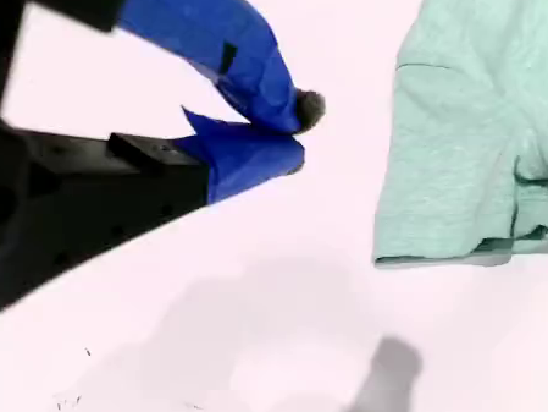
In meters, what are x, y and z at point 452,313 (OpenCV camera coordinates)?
(0.053, 0.035, 0.154)

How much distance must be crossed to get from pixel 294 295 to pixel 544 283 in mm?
90

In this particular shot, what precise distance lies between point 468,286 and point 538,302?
21 mm

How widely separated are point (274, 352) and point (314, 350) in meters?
0.018

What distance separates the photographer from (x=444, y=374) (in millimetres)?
148

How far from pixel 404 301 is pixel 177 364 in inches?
4.10

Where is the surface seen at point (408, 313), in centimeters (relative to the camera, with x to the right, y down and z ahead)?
(4.2, 3.7, 16.4)

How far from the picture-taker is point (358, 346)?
17.1 centimetres

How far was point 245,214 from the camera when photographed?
0.241 metres

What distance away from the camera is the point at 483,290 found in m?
0.150

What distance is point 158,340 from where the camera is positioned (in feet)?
0.790

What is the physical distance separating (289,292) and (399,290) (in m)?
0.047

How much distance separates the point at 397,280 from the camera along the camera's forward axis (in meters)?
0.171

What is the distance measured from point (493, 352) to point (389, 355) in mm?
32

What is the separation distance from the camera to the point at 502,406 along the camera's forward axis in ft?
0.441

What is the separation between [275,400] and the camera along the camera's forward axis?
185 mm

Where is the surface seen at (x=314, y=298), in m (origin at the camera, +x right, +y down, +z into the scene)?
(0.015, 0.036, 0.192)

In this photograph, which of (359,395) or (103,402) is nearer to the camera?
(359,395)

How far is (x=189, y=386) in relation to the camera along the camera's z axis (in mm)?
215
